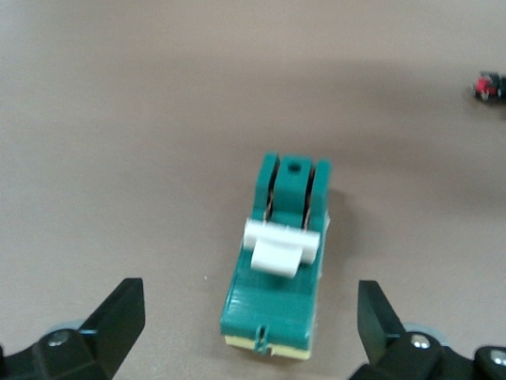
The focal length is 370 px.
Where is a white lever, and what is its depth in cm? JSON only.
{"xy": [276, 249], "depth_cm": 18.2}
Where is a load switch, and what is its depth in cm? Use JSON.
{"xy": [276, 277], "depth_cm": 18.5}
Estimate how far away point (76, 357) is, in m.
0.099
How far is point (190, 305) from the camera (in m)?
0.207
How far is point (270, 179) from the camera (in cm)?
21.3
